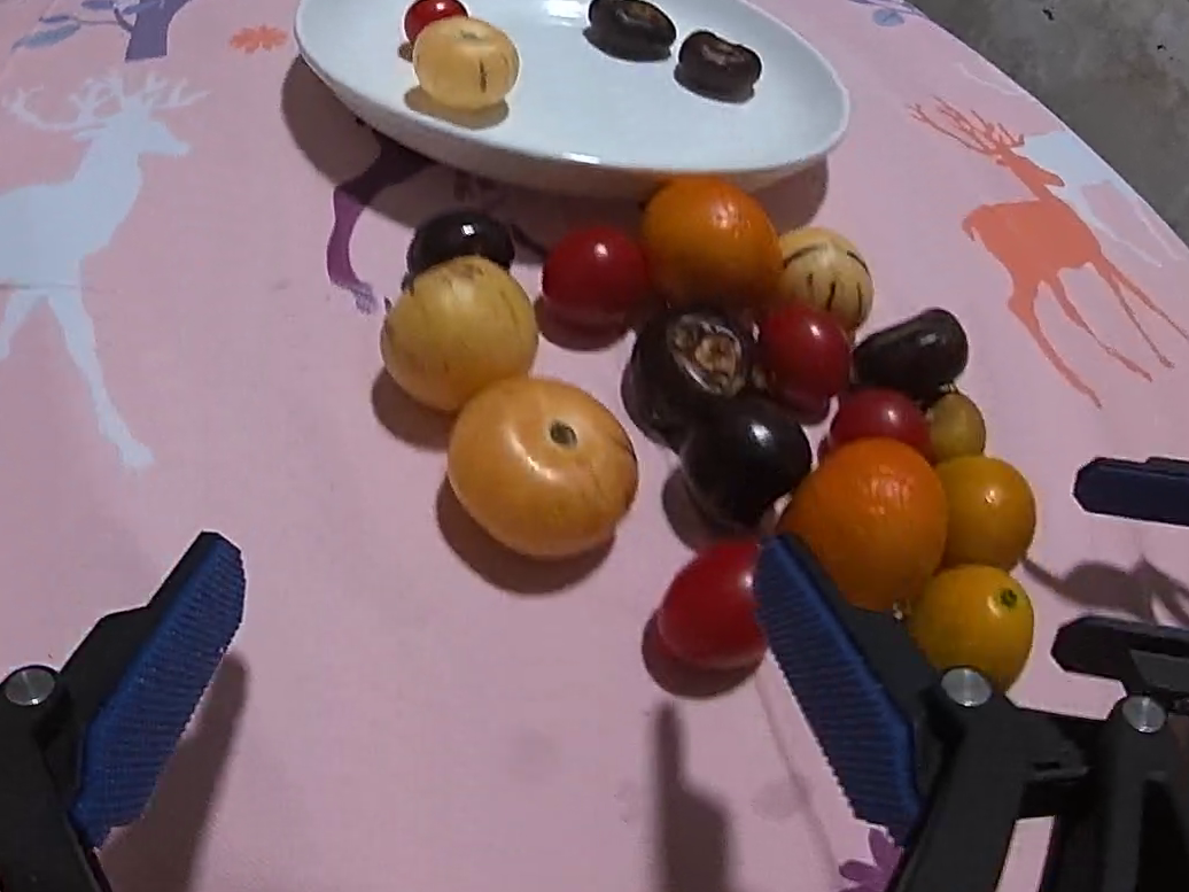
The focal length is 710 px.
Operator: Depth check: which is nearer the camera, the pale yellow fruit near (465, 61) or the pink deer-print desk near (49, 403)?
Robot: Should be the pink deer-print desk.
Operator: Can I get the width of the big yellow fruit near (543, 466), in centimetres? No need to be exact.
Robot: Roughly 4 cm.
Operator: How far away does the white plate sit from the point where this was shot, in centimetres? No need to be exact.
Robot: It's about 28 cm away.
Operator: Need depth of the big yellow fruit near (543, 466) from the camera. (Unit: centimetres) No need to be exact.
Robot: About 15 cm from the camera.
